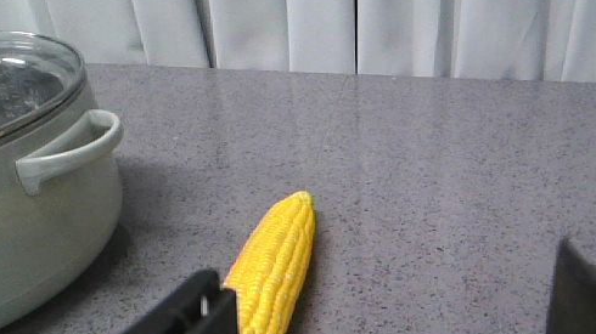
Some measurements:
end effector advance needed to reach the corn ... 22.3 cm
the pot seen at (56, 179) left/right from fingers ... 20.2 cm left
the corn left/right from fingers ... 7.4 cm left
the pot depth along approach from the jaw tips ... 23.9 cm
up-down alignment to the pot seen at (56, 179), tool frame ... 7.9 cm down
